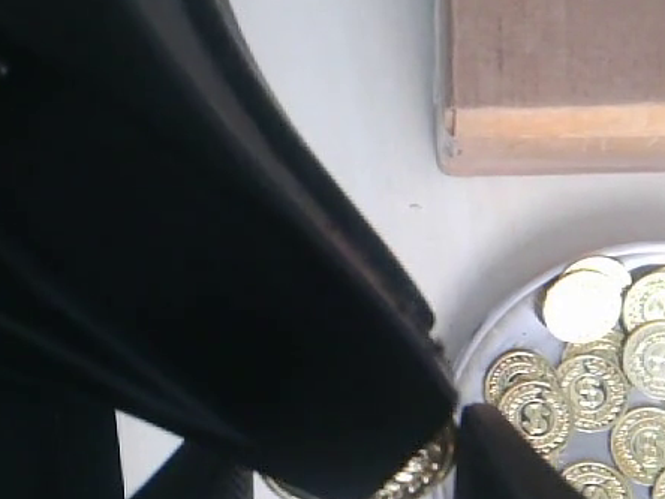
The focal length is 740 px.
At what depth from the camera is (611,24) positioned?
0.827 ft

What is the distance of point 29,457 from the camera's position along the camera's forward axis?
1.236 feet

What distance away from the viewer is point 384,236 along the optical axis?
366 millimetres

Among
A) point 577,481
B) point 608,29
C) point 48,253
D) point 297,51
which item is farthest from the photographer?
point 297,51

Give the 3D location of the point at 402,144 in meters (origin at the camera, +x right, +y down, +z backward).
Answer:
(0.035, -0.052, -0.369)

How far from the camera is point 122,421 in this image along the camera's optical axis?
14.87 inches

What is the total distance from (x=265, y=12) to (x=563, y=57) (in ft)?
0.612

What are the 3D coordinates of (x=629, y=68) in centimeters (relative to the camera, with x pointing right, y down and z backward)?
(10.1, -6.1, -25.0)

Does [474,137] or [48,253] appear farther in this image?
[474,137]

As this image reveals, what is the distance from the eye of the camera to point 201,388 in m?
0.077

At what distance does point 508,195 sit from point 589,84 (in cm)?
10.9

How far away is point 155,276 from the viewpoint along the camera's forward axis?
72mm

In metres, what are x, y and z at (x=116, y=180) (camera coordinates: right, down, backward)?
(-0.020, -0.006, -0.068)

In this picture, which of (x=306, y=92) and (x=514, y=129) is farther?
(x=306, y=92)

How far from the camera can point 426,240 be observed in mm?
361

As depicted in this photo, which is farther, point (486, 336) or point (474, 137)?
point (486, 336)

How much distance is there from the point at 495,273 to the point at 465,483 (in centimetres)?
25.2

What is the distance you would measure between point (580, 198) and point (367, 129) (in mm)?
109

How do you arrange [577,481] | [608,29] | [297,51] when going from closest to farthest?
[608,29], [577,481], [297,51]

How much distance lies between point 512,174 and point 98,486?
0.843 feet

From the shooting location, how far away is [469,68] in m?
0.259

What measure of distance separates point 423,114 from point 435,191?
3.9 cm

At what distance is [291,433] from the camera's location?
81mm
